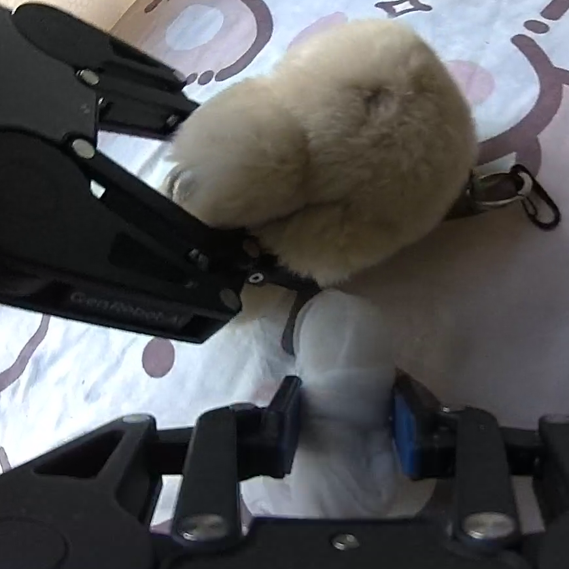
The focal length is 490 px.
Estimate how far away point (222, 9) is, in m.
0.327
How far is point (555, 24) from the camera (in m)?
0.235
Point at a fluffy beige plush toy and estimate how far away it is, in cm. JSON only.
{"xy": [341, 154], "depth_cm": 14.9}
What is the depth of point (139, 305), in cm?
11.4
